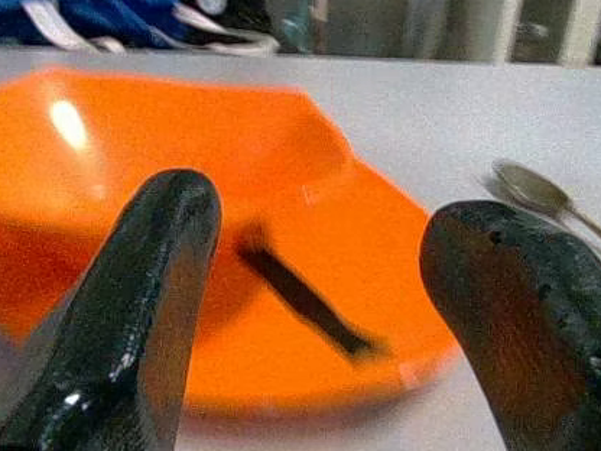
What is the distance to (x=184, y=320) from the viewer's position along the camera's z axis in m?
0.083

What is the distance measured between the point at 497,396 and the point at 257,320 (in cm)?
15.4

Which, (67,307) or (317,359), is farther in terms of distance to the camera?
(317,359)

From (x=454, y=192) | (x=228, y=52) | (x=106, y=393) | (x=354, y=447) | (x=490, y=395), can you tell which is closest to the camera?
(x=106, y=393)

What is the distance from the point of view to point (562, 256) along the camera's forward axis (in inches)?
2.90

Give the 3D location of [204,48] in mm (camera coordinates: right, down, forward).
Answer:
(-147, -270, 871)

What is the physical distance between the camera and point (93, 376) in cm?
5.9

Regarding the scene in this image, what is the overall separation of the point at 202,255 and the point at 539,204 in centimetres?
33.1

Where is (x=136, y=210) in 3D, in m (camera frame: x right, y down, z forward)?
(-0.024, -0.002, 0.085)

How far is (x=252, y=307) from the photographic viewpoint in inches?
9.44

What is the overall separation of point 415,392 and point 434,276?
4.66 inches

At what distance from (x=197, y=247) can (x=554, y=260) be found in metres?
0.051

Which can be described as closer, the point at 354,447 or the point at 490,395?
the point at 490,395

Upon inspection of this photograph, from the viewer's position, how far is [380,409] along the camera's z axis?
0.667 feet

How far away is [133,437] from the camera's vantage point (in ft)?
0.209

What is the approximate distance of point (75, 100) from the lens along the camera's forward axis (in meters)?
0.320

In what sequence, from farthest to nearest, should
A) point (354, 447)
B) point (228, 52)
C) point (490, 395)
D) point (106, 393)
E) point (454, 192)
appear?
point (228, 52) > point (454, 192) > point (354, 447) > point (490, 395) > point (106, 393)

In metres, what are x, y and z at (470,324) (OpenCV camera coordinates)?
(0.026, 0.015, 0.093)

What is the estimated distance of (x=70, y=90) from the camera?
320 millimetres

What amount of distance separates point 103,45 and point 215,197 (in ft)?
2.452

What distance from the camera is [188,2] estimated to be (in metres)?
1.029

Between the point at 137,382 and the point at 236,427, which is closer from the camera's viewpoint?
the point at 137,382

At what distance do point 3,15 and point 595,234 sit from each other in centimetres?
78.6
